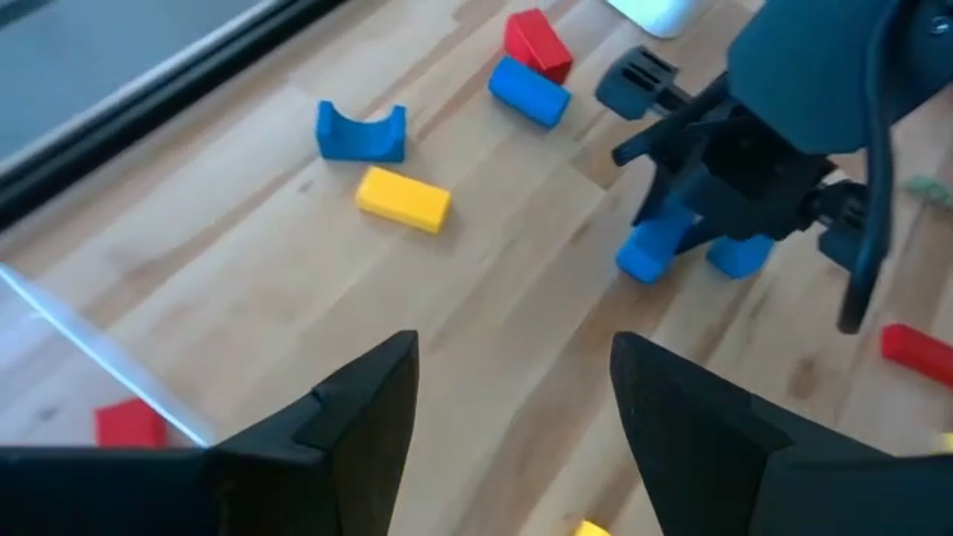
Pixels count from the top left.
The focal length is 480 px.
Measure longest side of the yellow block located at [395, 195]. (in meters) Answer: 0.062 metres.
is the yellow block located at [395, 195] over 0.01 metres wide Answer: Yep.
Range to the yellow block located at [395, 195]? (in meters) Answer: 0.338 metres.
